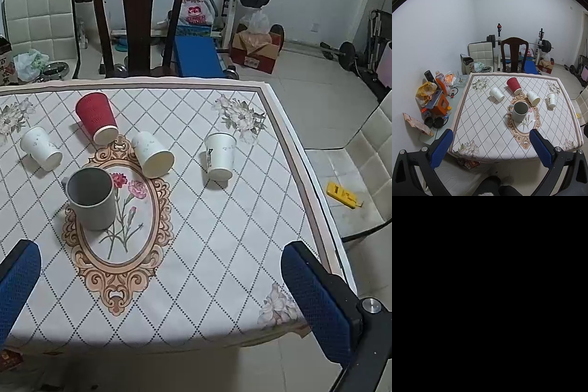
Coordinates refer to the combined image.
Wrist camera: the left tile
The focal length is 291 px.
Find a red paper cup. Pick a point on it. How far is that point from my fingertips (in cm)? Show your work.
Where the fingertips would meet: pixel (162, 239), depth ~ 12.9 cm
Red paper cup: pixel (97, 116), depth ~ 65.2 cm
Forward = object depth - fingertip depth = 65.2 - 12.9 = 52.3 cm
Right of the fingertips ~ -14.5 cm
Down from the fingertips ~ -13.5 cm
Distance = sqrt(forward**2 + right**2 + down**2) = sqrt(52.3**2 + (-14.5)**2 + (-13.5)**2) = 55.9 cm
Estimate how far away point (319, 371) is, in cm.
85.7
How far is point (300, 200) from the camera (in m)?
0.60
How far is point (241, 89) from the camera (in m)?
0.86
